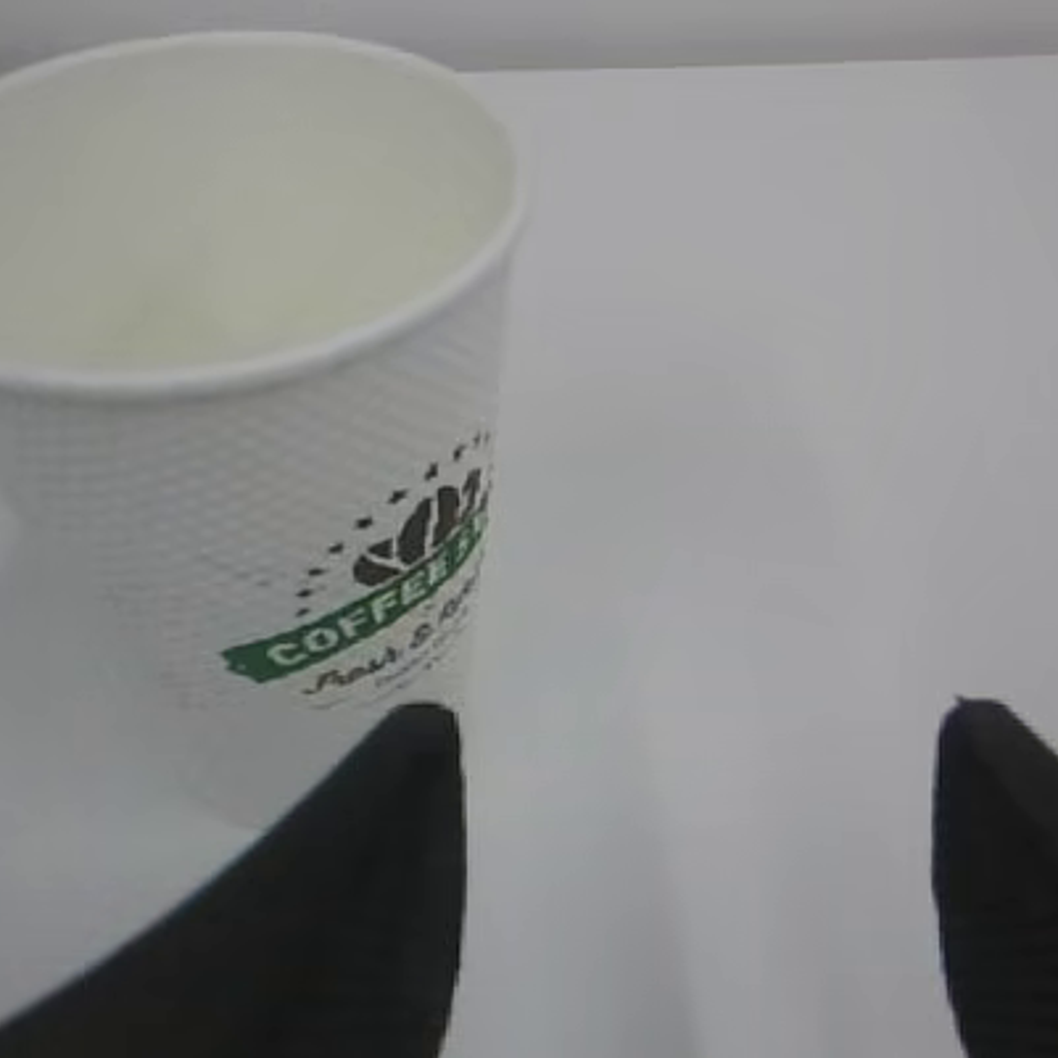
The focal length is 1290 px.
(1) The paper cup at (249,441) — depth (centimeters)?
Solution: 15.4
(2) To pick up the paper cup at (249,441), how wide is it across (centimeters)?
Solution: 7.9
